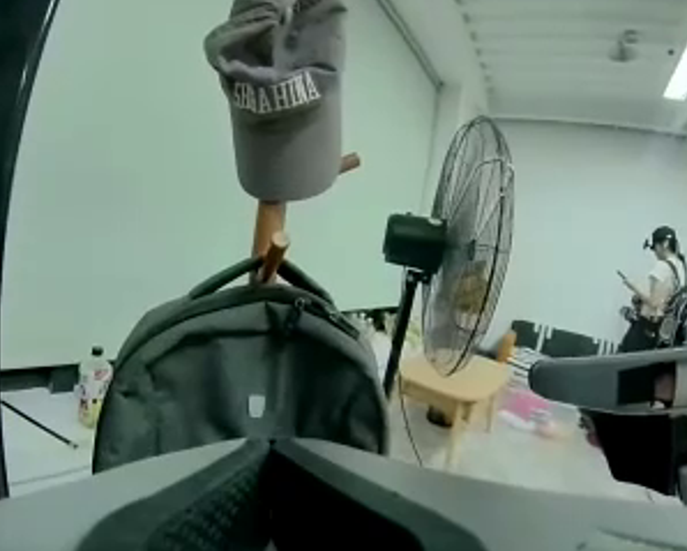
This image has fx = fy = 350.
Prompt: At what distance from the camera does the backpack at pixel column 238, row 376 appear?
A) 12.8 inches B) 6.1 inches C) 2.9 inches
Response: A) 12.8 inches

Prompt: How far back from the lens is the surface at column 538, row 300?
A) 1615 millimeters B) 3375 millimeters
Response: B) 3375 millimeters

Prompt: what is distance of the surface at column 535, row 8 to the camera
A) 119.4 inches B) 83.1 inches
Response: B) 83.1 inches

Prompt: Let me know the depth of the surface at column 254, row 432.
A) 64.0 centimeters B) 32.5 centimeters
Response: B) 32.5 centimeters

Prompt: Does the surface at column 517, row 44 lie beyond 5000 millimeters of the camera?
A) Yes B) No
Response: B) No

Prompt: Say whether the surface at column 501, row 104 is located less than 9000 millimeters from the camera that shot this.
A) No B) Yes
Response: B) Yes

